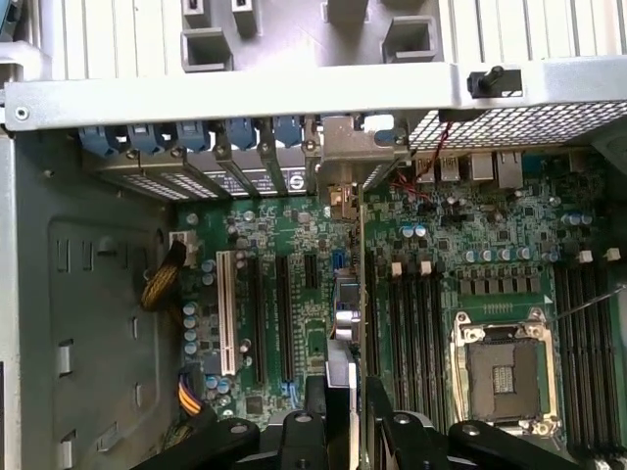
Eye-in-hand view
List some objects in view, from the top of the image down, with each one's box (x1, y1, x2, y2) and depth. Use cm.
- blue plastic clip: [273, 116, 303, 148]; 16.5 cm
- blue plastic clip: [225, 118, 258, 150]; 16.3 cm
- blue plastic clip: [176, 120, 211, 153]; 16.3 cm
- blue plastic clip: [127, 124, 166, 155]; 16.3 cm
- blue plastic clip: [79, 126, 121, 158]; 16.2 cm
- green computer motherboard: [177, 156, 627, 451]; 27.7 cm
- black memory slot: [365, 251, 380, 376]; 27.9 cm
- white expansion slot: [217, 252, 238, 375]; 27.0 cm
- black expansion slot: [304, 254, 318, 289]; 27.4 cm
- black memory slot: [275, 256, 295, 382]; 27.8 cm
- black expansion slot: [248, 258, 266, 385]; 27.6 cm
- black expansion slot: [555, 264, 620, 458]; 28.1 cm
- black memory slot: [580, 264, 609, 448]; 27.8 cm
- black memory slot: [555, 265, 583, 453]; 27.8 cm
- black memory slot: [593, 266, 621, 451]; 28.2 cm
- black memory slot: [429, 273, 449, 432]; 27.5 cm
- black memory slot: [402, 274, 420, 410]; 27.8 cm
- black memory slot: [415, 276, 433, 417]; 27.7 cm
- black memory slot: [389, 279, 408, 409]; 27.6 cm
- black yellow cable bundle: [178, 376, 203, 416]; 24.2 cm

